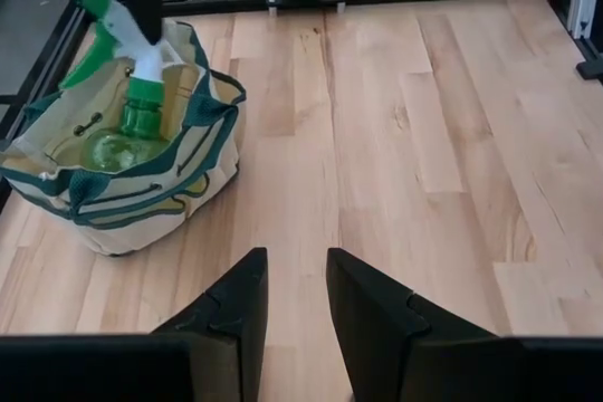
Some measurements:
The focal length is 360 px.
i need the depth for the green plastic spray bottle The camera is 29.1 centimeters from the green plastic spray bottle.
Should the end effector go left or right so it's aligned with the green plastic spray bottle? Left!
